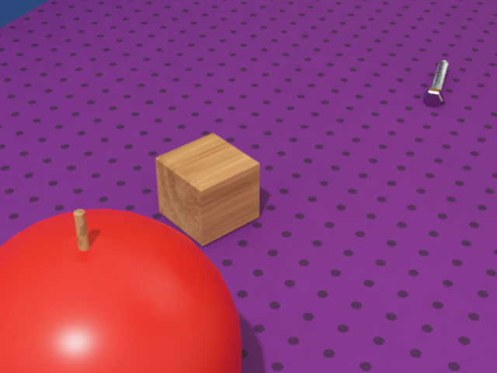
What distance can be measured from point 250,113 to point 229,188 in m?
0.089

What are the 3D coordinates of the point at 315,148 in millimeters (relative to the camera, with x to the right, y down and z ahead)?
(28, -16, 353)

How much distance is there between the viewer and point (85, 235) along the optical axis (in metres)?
0.192

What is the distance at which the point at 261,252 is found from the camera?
0.298 m

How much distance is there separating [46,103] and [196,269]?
0.673ft

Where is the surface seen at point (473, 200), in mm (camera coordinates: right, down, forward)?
(86, 5, 323)

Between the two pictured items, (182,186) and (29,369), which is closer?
(29,369)

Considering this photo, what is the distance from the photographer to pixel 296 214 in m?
0.316

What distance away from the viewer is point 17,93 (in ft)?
1.281

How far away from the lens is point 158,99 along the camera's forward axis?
15.20 inches

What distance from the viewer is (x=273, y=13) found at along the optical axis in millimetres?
464

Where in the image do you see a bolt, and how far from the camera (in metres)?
[436,88], 0.379 metres

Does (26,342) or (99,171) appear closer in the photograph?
(26,342)

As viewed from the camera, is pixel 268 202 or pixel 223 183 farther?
pixel 268 202

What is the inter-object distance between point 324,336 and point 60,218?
97 mm

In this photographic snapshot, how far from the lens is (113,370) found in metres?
0.180

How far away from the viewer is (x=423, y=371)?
253 mm
